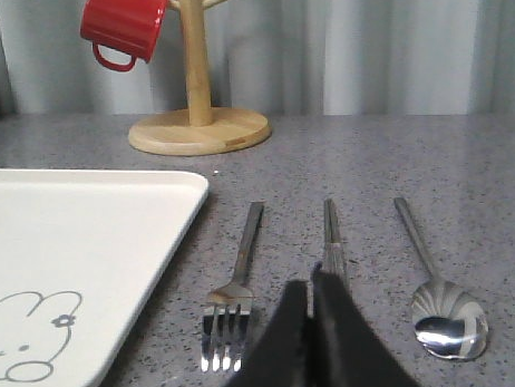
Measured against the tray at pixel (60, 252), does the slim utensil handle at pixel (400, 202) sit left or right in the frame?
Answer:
right
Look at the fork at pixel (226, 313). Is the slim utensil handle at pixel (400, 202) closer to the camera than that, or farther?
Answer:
farther
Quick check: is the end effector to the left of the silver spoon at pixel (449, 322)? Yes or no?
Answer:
yes
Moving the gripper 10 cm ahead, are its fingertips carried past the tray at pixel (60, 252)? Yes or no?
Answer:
no
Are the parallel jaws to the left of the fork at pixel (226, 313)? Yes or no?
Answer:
no
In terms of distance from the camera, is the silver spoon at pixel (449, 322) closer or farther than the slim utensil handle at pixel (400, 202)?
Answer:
closer
